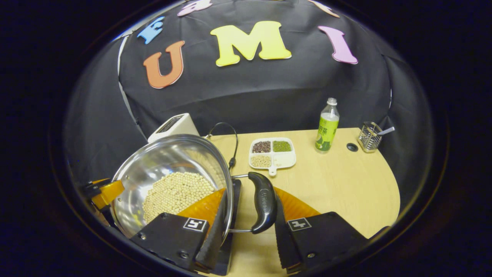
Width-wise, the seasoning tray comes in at 16 cm.
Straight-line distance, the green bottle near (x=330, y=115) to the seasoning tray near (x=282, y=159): 22 cm.
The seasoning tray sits 39 cm from the camera.
